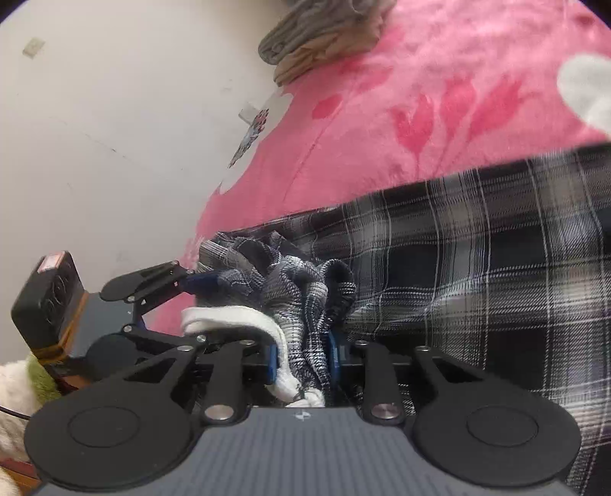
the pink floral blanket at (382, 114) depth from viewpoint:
24 cm.
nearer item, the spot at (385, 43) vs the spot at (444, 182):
The spot at (444, 182).
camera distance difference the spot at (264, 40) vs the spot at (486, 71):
23 cm.
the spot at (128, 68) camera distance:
79 cm.
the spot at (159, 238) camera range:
109 cm.
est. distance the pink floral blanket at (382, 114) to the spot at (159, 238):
109 cm.
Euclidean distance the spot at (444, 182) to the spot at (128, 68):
127 cm.
